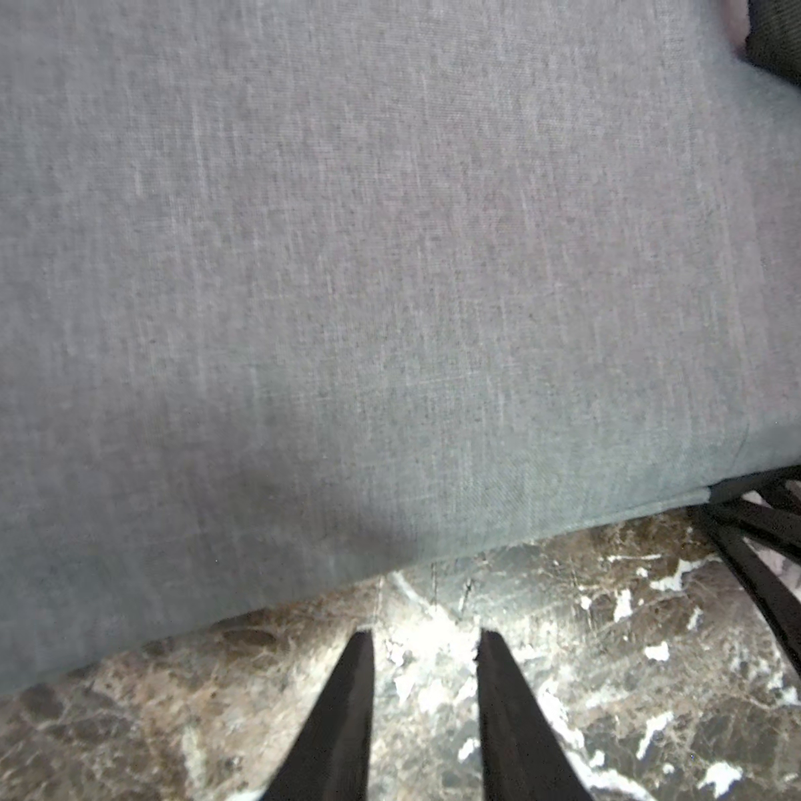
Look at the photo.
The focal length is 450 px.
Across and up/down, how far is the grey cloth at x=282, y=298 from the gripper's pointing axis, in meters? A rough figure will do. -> left: 0.03 meters, up: 0.06 meters
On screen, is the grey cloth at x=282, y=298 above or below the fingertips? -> above
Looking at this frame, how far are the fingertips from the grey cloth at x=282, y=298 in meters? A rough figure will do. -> 0.08 meters
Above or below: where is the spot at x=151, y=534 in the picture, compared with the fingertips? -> above
